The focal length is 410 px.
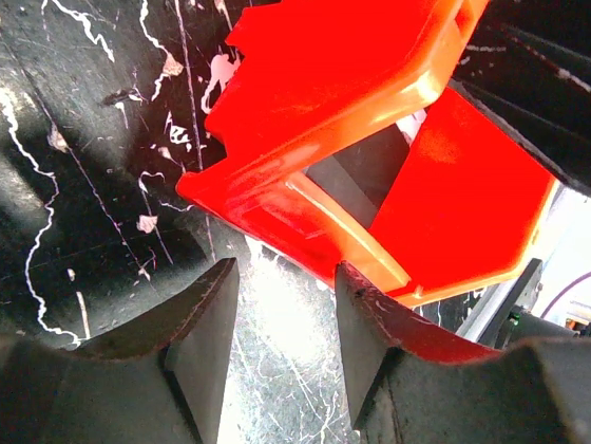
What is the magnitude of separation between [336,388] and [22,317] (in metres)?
0.180

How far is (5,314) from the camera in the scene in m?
0.109

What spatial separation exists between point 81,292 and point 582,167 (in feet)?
0.484

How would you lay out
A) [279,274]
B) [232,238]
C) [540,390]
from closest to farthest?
[540,390] < [232,238] < [279,274]

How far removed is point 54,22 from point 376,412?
0.386 ft

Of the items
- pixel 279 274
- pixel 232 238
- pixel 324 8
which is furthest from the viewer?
pixel 279 274

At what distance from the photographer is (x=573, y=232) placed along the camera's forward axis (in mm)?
614

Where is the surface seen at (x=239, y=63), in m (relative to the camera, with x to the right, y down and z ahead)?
(-0.019, -0.054, 0.139)

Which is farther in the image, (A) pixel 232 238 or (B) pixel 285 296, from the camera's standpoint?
(B) pixel 285 296

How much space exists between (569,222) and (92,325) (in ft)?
2.078

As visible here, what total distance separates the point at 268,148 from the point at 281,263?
3.46 inches

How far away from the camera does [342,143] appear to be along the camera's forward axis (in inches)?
3.77

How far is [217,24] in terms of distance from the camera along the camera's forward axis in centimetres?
13.0

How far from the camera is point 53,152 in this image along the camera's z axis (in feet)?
0.351

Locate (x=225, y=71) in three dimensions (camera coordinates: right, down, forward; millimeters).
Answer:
(-24, -51, 137)

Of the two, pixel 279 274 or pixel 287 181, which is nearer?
pixel 287 181

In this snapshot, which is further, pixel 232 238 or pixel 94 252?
pixel 232 238

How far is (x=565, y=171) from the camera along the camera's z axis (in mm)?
113

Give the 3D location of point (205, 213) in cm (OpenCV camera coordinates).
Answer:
(-3.2, -0.3, 14.6)

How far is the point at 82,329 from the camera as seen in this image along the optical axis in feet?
0.412

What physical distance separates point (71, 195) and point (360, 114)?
3.22 inches

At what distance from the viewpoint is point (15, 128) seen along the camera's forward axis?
10.0 centimetres

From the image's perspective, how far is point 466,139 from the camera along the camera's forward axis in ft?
0.611
